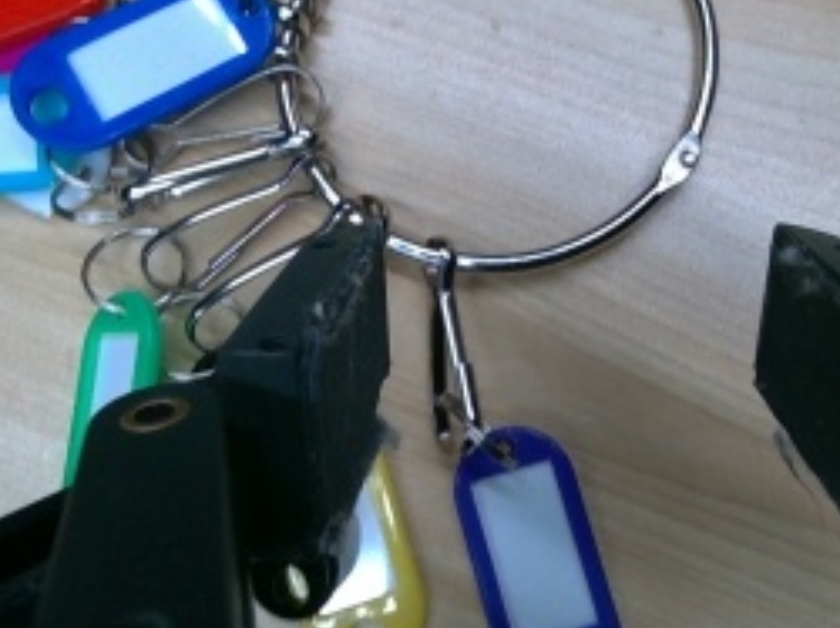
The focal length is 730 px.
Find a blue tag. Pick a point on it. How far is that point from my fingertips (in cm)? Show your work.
Where the fingertips would meet: at (574, 294), depth ~ 11.2 cm
Blue tag: at (535, 539), depth ~ 12.6 cm
Ahead = object depth - fingertip depth = 12.6 - 11.2 = 1.4 cm
Right of the fingertips ~ -0.5 cm
Down from the fingertips ~ 4.3 cm
Distance = sqrt(ahead**2 + right**2 + down**2) = sqrt(1.4**2 + (-0.5)**2 + 4.3**2) = 4.5 cm
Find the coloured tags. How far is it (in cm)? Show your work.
Position in the image: (58, 65)
Edge pixels: (20, 120), (269, 1)
Size in pixels = sqrt((269 - 20)**2 + (120 - 1)**2) = 276 px
Real size ~ 4.9 cm
Distance from the camera = focal length * real size / size in pixels = 730 * 4.9 / 276 = 13.0 cm
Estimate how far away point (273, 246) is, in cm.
14.0
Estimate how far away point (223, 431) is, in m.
0.066
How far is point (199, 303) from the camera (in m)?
0.137
